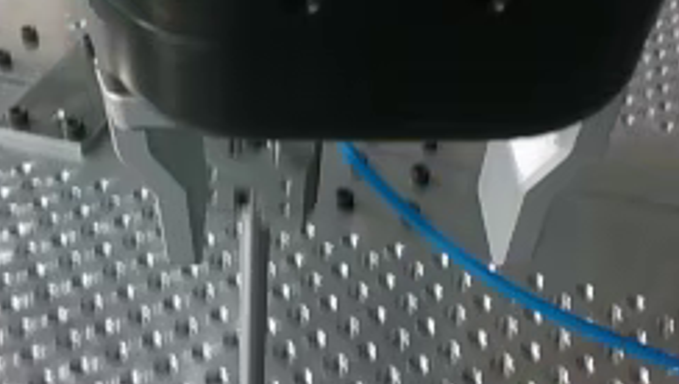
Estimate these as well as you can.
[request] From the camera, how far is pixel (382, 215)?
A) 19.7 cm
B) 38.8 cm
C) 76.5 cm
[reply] B
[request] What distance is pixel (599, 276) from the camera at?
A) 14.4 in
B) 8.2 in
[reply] A
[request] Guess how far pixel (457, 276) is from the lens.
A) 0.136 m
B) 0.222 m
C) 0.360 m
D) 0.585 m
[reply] C
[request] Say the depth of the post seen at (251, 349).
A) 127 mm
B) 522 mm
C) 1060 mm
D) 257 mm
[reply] D
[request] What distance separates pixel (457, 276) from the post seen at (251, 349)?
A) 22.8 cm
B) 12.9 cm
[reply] B
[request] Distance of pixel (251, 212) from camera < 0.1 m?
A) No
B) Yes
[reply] A
